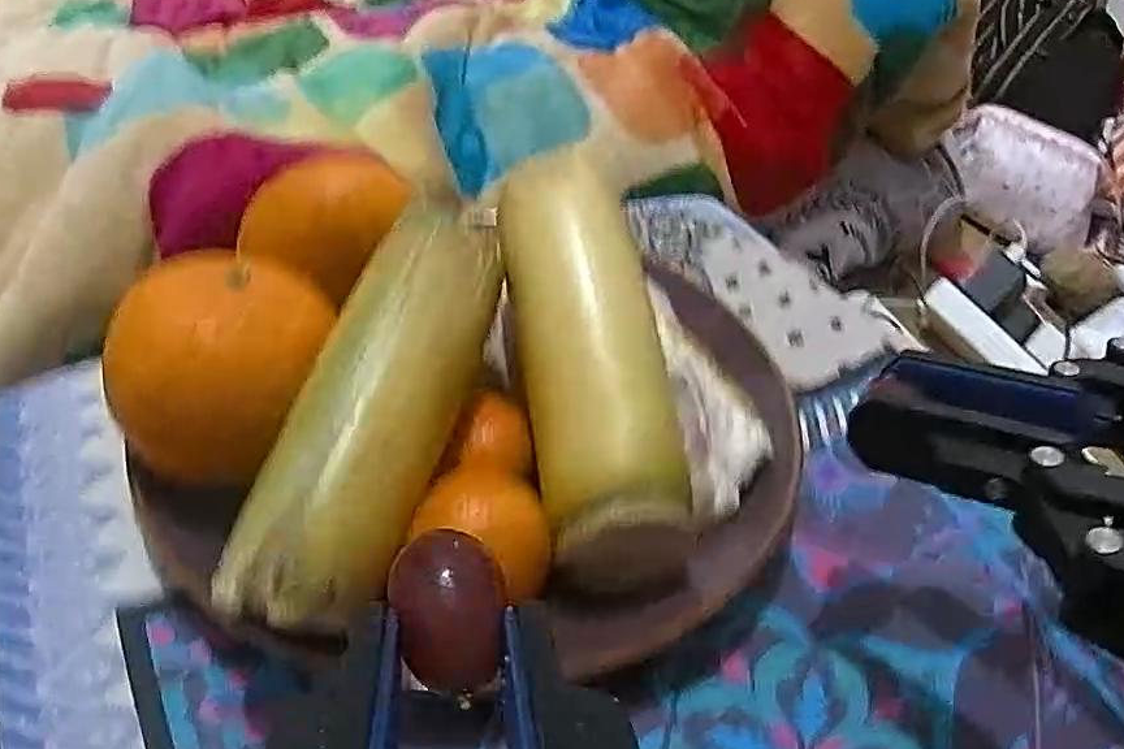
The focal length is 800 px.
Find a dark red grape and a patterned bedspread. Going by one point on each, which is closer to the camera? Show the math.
Dark red grape: at (444, 609), depth ~ 11.9 cm
Patterned bedspread: at (844, 706), depth ~ 17.9 cm
Depths: 11.9 < 17.9
Closer to the camera: dark red grape
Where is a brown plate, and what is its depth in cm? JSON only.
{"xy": [776, 410], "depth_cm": 22.6}
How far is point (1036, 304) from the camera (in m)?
0.57
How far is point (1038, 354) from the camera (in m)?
0.54
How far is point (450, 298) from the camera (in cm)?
18.7
